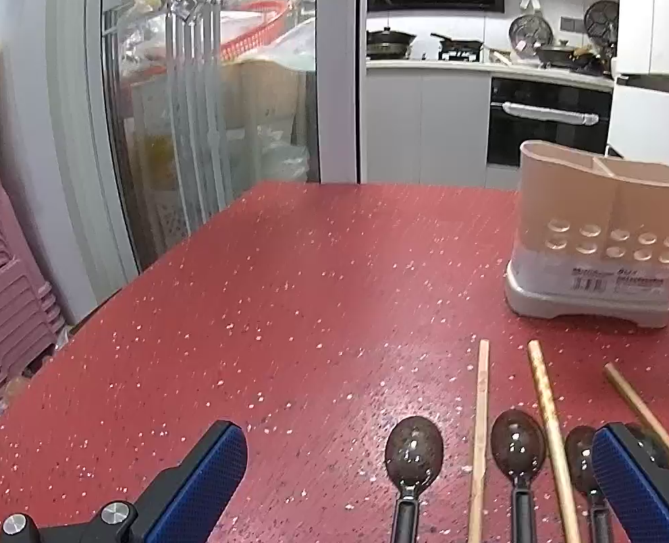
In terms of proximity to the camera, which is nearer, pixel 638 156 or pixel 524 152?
pixel 524 152

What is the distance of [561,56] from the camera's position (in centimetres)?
166.2

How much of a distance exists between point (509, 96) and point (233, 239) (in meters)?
1.762

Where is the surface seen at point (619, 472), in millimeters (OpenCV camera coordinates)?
(67, 49, 74)

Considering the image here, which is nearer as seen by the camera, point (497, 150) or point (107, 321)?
point (107, 321)

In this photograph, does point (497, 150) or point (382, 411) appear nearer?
point (382, 411)

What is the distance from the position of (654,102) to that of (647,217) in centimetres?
86.5

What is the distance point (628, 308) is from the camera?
10.97 inches

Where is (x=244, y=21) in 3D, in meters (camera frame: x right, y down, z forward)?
(-0.205, -0.499, 0.718)

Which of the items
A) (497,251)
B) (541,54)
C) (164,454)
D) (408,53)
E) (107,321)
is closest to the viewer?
(164,454)

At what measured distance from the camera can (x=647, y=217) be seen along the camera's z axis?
0.796 feet

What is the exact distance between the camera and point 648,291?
27.0 cm

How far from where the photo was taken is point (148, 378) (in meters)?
0.295

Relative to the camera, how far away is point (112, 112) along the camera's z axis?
0.910 m

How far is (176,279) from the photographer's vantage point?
1.446 feet

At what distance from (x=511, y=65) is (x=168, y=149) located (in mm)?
1769

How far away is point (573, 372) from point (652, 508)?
222mm

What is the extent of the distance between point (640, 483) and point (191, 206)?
956 millimetres

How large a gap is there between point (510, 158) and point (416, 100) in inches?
22.00

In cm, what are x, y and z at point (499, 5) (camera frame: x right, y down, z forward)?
(86.6, -160.1, 194.7)

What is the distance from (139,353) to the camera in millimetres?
325

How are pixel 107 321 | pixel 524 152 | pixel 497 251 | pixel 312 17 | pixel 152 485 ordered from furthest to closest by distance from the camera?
1. pixel 312 17
2. pixel 497 251
3. pixel 107 321
4. pixel 524 152
5. pixel 152 485
